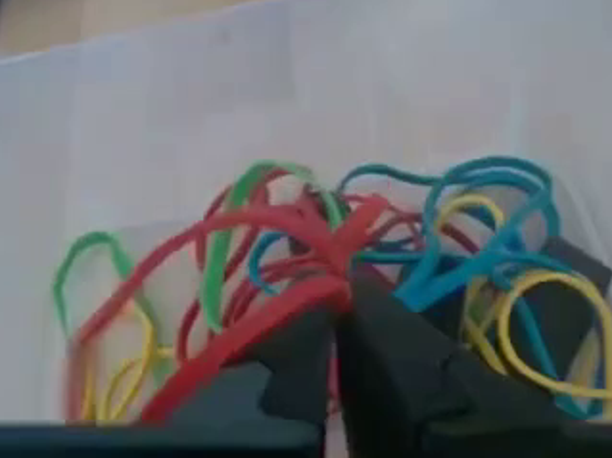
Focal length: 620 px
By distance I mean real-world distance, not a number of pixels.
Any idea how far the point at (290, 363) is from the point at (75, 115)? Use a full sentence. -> The vector from the point at (290, 363) to the point at (75, 115) has a length of 207 mm.
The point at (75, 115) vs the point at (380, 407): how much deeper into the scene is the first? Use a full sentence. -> The extra depth of the point at (75, 115) over the point at (380, 407) is 172 mm.
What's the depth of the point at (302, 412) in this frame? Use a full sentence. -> The distance between the lens and the point at (302, 412) is 62 mm.
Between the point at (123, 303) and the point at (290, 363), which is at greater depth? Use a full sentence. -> In terms of distance to the camera, between the point at (123, 303) and the point at (290, 363) the larger belongs to the point at (123, 303).
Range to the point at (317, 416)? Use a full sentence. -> The estimated depth of the point at (317, 416) from the camera is 62 mm.
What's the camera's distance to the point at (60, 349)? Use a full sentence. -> The distance from the camera to the point at (60, 349) is 203 mm.
